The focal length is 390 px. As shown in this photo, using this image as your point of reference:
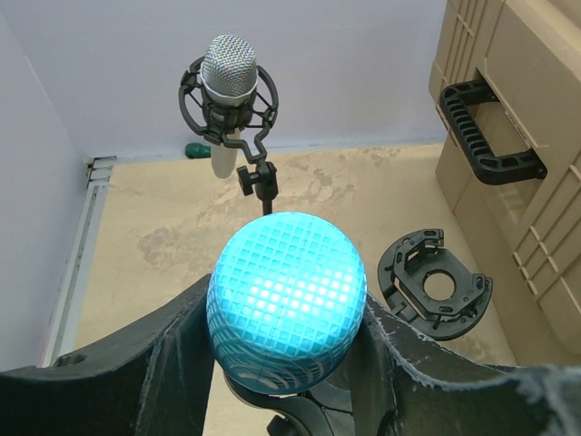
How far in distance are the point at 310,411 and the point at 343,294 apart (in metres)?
0.229

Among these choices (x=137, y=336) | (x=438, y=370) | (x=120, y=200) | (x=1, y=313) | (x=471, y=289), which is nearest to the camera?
(x=438, y=370)

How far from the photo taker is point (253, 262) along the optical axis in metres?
0.099

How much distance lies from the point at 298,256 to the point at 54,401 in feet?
0.205

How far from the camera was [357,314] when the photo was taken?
3.91 inches

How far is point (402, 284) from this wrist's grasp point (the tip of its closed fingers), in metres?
0.238

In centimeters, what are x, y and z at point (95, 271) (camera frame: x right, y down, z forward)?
(-30.3, 8.3, 61.5)

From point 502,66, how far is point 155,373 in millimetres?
433

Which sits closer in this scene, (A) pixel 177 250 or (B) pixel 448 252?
(B) pixel 448 252

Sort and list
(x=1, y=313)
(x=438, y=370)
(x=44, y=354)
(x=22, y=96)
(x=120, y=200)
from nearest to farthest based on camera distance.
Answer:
(x=438, y=370), (x=1, y=313), (x=44, y=354), (x=22, y=96), (x=120, y=200)

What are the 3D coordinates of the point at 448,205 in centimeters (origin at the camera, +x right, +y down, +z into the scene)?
(28.9, -2.2, 70.0)

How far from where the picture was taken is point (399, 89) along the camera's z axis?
73.3 centimetres

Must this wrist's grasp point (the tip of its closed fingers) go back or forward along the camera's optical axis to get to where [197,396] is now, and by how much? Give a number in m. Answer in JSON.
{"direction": "back", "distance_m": 0.043}

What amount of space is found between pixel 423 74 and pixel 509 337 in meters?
0.474

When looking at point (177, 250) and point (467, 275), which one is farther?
point (177, 250)

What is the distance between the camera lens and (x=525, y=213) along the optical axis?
14.86 inches

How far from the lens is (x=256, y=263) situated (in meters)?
0.098

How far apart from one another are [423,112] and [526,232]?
1.531 ft

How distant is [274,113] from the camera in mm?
381

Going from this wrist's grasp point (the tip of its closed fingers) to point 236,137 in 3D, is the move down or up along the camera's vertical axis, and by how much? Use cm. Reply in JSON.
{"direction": "up", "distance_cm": 10.2}

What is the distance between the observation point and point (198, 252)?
63.7 centimetres

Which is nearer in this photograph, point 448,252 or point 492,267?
point 448,252

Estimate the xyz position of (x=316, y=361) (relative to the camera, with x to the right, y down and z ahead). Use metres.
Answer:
(0.006, 0.034, 0.093)

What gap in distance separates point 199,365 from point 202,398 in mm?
14

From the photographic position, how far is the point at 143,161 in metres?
0.766

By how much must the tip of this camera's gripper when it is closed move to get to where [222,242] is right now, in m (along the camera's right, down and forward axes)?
(-0.109, 0.016, 0.502)

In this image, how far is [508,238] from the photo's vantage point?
0.414m
